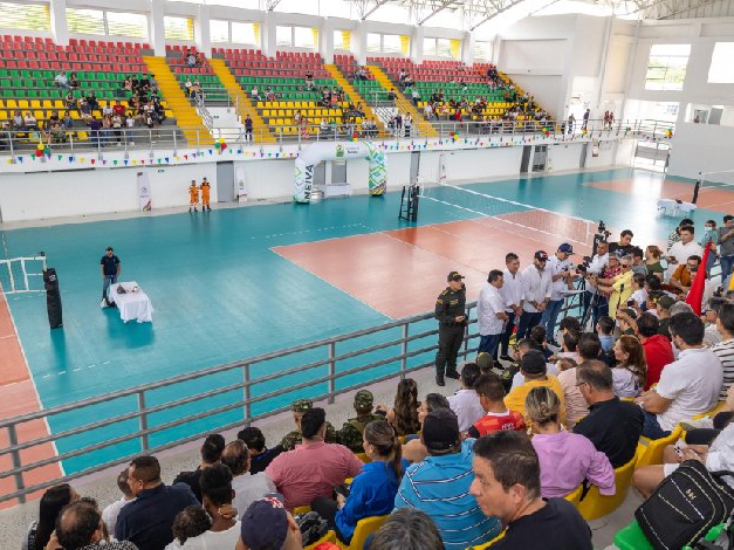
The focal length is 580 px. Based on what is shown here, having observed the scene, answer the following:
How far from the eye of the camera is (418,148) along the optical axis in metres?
28.2

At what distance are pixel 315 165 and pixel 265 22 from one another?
9.77m

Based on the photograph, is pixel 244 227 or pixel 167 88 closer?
pixel 244 227

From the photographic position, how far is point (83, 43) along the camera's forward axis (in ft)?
83.1

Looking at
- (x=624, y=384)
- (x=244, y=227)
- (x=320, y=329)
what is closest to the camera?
(x=624, y=384)

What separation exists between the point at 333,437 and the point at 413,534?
3.01 metres

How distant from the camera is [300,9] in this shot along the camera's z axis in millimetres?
31204

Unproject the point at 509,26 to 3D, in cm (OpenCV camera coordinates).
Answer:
(930, -1622, 3813)

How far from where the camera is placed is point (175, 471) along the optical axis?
6.55 meters

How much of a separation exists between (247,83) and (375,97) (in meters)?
7.10

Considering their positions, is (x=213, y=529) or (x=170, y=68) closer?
(x=213, y=529)

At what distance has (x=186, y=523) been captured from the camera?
344 centimetres

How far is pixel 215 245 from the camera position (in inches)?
727

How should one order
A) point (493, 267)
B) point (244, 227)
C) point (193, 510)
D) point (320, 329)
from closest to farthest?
1. point (193, 510)
2. point (320, 329)
3. point (493, 267)
4. point (244, 227)

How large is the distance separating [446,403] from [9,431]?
4.30 metres

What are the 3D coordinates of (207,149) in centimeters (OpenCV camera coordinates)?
(-623, -492, 2270)

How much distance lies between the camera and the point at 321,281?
615 inches

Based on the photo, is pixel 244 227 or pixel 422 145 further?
pixel 422 145

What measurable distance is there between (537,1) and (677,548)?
39513 mm

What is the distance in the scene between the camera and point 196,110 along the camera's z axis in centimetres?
2511

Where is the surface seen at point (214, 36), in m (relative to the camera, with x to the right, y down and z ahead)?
(-7.81, -12.23, 29.80)

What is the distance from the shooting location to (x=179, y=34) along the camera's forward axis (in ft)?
93.9

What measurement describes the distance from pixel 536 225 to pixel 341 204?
8228mm
